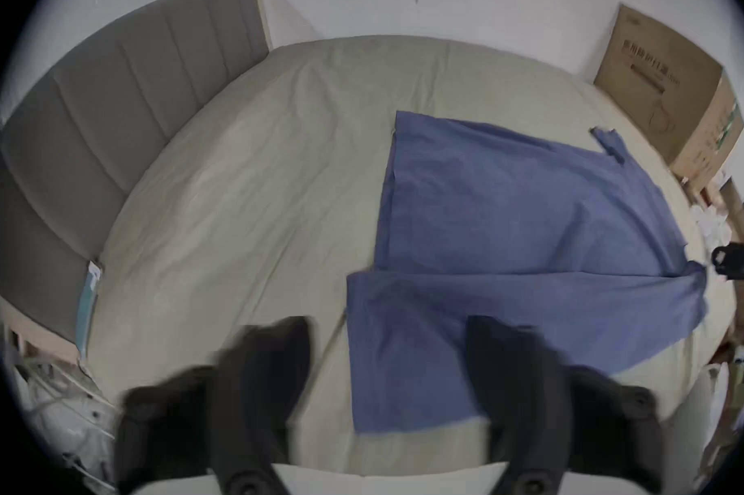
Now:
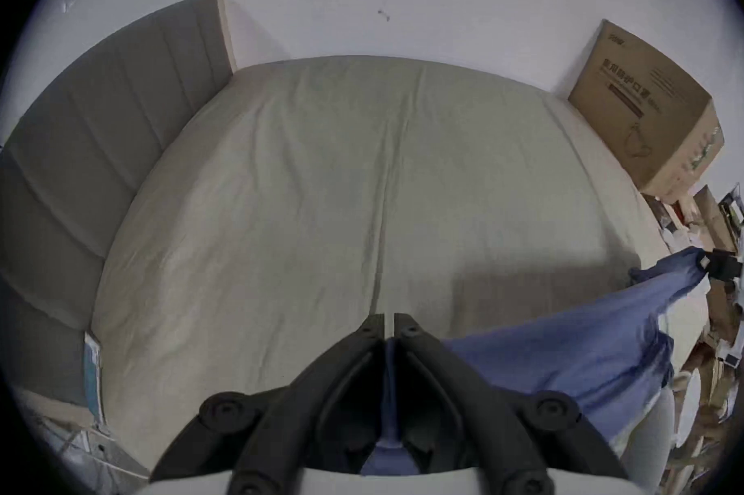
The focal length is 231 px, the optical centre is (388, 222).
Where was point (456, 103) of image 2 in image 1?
[485, 70]
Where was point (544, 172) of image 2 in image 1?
[574, 128]
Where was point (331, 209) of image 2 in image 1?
[369, 132]
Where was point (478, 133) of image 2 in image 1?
[508, 92]
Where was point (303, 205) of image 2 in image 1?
[341, 129]
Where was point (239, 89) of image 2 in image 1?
[276, 60]
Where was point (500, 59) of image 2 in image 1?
[526, 41]
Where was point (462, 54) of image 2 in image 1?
[489, 35]
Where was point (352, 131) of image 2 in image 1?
[388, 81]
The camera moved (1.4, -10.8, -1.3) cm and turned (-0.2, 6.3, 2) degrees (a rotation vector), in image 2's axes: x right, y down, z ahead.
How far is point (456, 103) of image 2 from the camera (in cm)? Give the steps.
Match in image 1: (485, 70)
Lens distortion: too large to triangulate
Estimated depth ≈ 53.1 cm
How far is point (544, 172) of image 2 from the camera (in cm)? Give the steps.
Match in image 1: (574, 128)
Lens distortion: too large to triangulate
Estimated depth ≈ 42.0 cm
